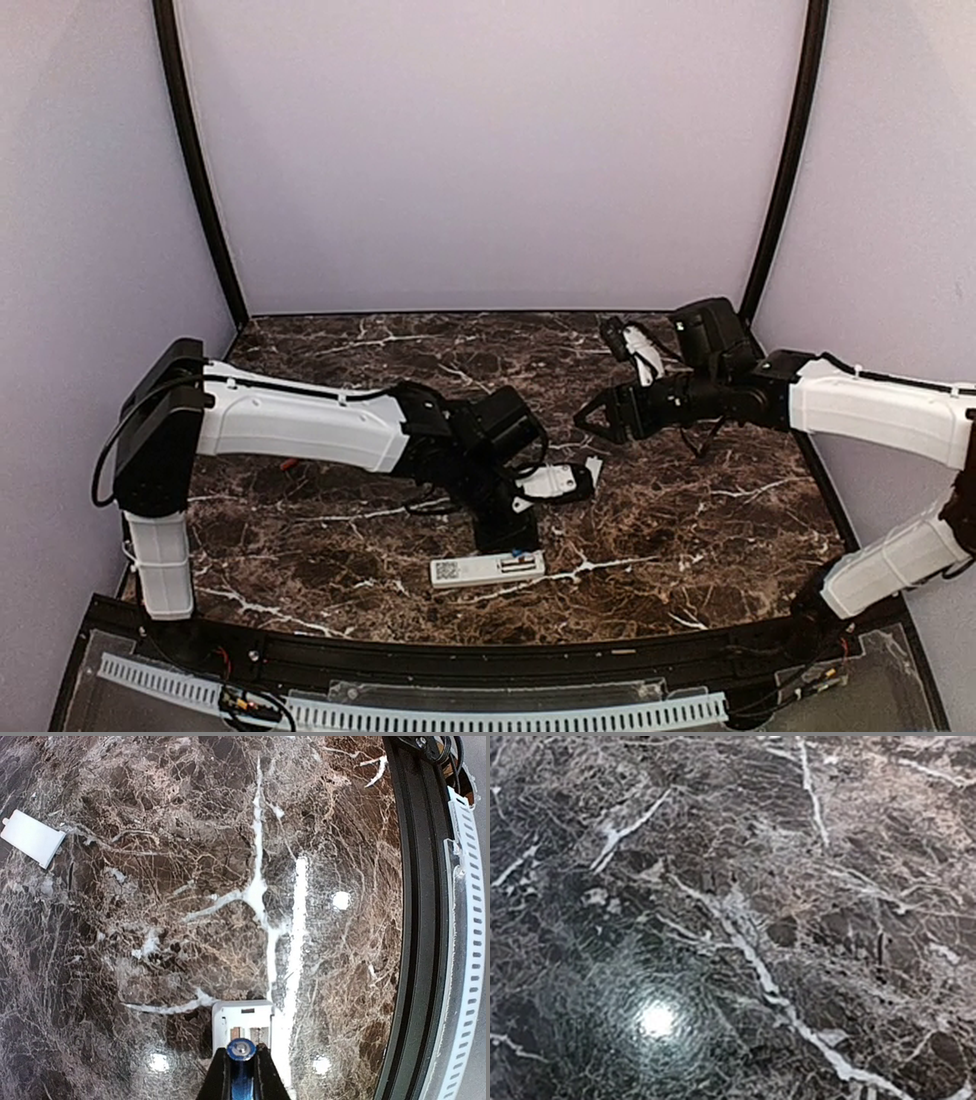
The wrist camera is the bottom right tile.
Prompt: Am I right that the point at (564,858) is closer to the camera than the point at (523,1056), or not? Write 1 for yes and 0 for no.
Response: 0

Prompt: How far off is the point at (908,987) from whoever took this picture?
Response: Approx. 26.8 centimetres

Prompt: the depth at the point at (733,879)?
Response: Approx. 31.6 centimetres

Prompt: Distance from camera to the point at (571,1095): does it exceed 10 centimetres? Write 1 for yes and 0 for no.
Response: 1

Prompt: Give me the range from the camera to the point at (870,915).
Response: Approx. 28.9 centimetres

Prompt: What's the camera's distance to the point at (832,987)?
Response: Approx. 27.5 centimetres

